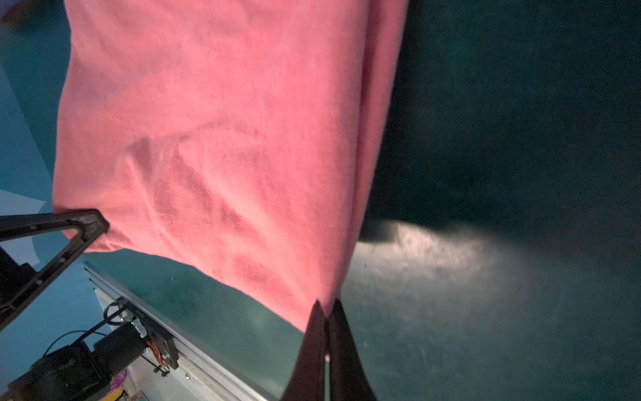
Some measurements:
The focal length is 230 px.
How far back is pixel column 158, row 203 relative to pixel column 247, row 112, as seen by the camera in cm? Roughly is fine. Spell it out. Four centimetres
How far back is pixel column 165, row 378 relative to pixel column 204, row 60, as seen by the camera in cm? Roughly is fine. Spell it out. Thirty-four centimetres
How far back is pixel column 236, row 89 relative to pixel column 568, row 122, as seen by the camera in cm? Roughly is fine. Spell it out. Four centimetres
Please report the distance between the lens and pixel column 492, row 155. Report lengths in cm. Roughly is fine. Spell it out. Nine centimetres
